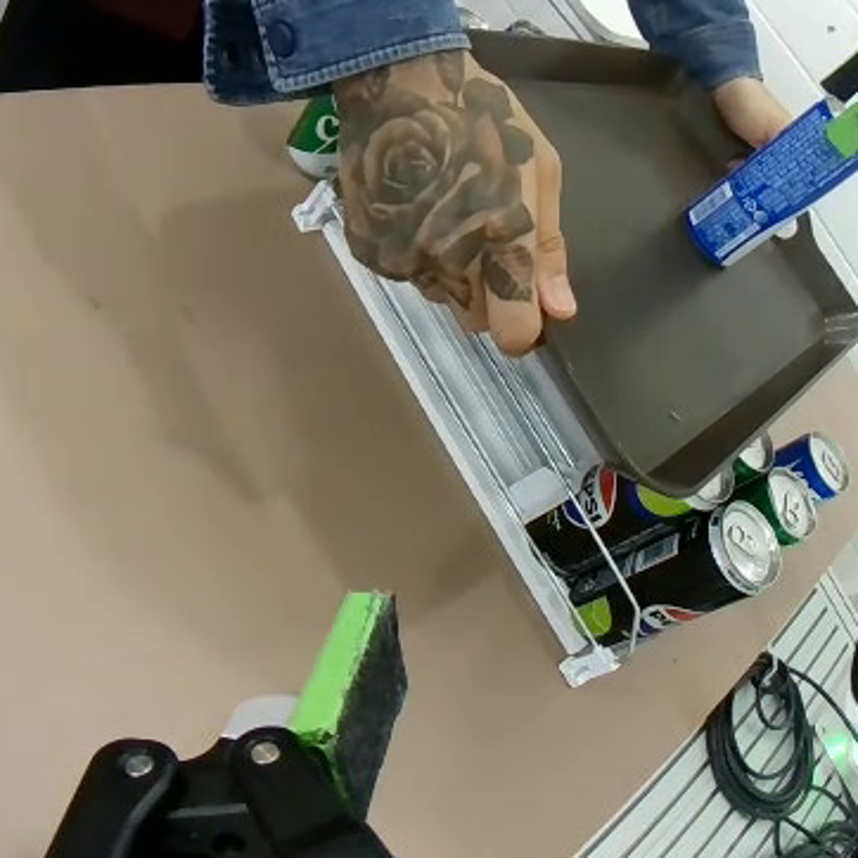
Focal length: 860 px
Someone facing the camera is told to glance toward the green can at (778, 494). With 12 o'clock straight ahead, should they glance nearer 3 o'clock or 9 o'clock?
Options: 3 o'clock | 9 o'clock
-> 9 o'clock
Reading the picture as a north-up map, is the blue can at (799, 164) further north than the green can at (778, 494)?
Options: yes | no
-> yes
